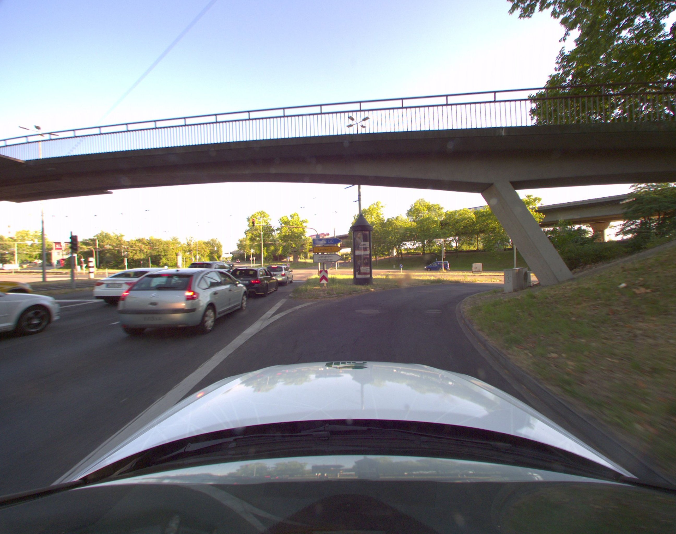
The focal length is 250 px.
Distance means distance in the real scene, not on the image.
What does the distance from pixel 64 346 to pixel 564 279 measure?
1420cm

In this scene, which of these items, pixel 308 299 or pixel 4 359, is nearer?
pixel 4 359

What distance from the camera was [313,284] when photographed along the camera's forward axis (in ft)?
58.4

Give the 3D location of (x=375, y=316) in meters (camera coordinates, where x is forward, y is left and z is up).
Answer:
(8.01, -1.02, -1.59)

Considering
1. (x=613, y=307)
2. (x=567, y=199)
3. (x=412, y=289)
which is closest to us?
(x=613, y=307)

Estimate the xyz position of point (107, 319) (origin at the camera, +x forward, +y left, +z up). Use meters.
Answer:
(7.53, 6.99, -1.57)

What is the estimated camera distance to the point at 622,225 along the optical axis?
163 ft

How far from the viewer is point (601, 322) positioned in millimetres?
5052

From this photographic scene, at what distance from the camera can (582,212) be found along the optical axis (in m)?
59.9

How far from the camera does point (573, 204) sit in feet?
191

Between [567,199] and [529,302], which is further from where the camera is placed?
[567,199]

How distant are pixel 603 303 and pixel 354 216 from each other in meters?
65.4

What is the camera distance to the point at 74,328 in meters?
6.46

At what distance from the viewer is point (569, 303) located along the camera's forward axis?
21.0 ft

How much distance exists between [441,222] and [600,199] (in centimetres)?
3242

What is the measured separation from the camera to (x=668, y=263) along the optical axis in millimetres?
6376

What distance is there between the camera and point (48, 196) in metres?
17.3

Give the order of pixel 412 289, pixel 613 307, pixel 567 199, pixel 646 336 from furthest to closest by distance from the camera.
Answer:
1. pixel 567 199
2. pixel 412 289
3. pixel 613 307
4. pixel 646 336

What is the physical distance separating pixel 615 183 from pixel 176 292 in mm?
15214

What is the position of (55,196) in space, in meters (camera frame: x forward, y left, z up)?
(17.34, 19.69, 4.63)

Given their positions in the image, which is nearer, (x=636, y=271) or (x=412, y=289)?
(x=636, y=271)

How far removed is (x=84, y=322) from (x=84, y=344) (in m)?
2.79

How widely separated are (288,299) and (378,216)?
6579 centimetres
